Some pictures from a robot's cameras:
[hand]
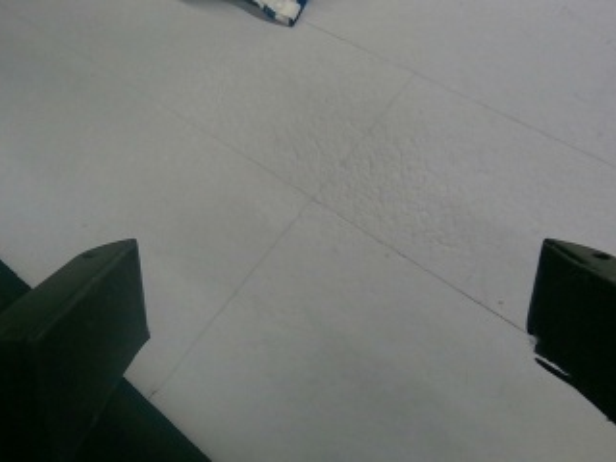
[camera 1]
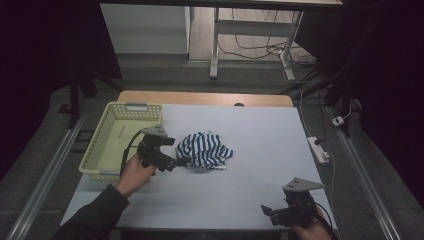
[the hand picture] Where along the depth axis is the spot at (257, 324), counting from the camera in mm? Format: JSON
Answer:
{"estimate_mm": 177}
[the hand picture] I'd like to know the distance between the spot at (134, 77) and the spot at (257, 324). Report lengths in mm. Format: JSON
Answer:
{"estimate_mm": 160}
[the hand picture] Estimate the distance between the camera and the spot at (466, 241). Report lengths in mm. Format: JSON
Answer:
{"estimate_mm": 187}
